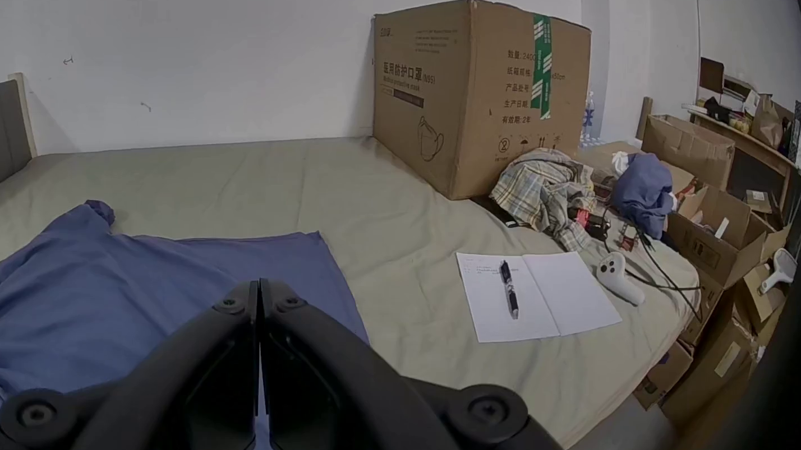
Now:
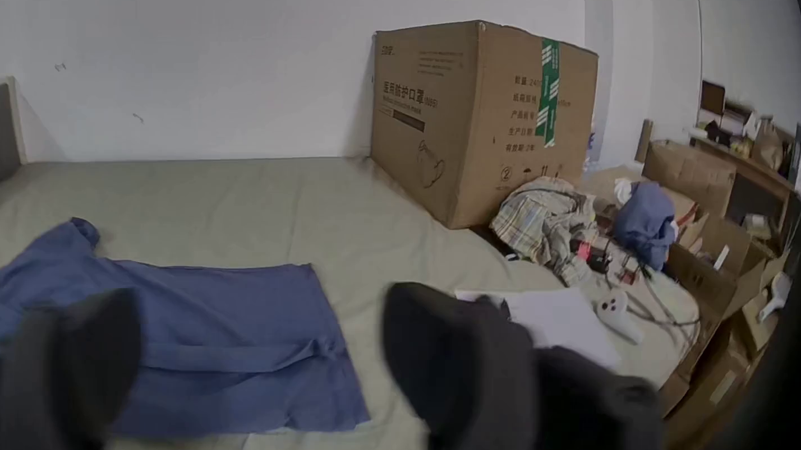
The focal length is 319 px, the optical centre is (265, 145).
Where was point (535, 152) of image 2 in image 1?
[531, 123]
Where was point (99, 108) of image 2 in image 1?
[107, 99]
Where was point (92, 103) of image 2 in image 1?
[101, 94]
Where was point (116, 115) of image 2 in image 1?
[124, 104]
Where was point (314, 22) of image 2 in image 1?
[314, 7]
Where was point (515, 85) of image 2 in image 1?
[509, 59]
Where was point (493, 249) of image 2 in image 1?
[493, 217]
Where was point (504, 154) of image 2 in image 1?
[501, 126]
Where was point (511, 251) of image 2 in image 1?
[511, 218]
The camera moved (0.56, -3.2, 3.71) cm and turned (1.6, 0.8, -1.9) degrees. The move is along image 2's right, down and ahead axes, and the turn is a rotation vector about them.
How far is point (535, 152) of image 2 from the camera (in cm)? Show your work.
Same point in image 1: (531, 123)
Lens distortion: too large to triangulate
Estimated depth ≈ 62.8 cm
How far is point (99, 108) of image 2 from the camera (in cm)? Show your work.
Same point in image 1: (107, 99)
Lens distortion: too large to triangulate
Estimated depth ≈ 115.0 cm
